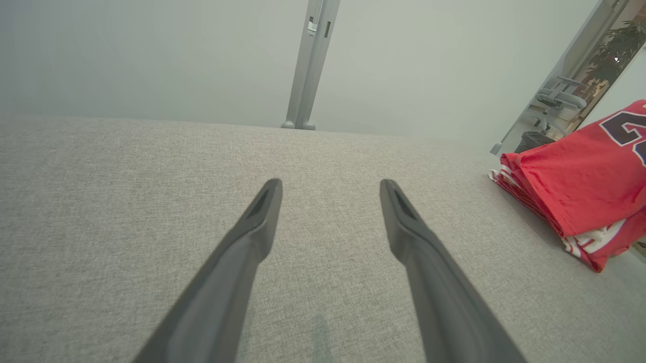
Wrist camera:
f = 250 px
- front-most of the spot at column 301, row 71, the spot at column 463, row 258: spot at column 463, row 258
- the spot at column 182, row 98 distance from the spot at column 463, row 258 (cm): 61
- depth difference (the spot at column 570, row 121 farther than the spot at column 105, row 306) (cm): 282
